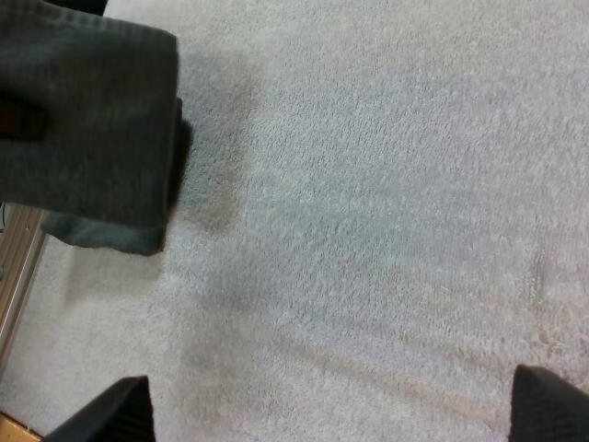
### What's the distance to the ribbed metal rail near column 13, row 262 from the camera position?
66.9 centimetres

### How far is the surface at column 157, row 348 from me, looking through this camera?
50.2 centimetres

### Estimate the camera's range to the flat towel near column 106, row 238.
56.1 centimetres

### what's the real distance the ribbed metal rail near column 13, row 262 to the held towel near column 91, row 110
34.2 centimetres

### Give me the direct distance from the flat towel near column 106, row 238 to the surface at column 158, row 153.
16.1 centimetres

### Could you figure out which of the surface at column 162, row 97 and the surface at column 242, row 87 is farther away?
The surface at column 242, row 87

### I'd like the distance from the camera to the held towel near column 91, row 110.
41.3 centimetres

